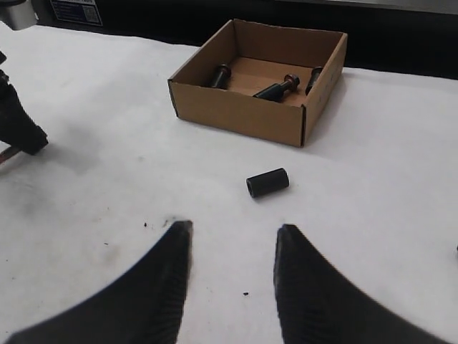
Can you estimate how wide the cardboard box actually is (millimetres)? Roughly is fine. 161 millimeters
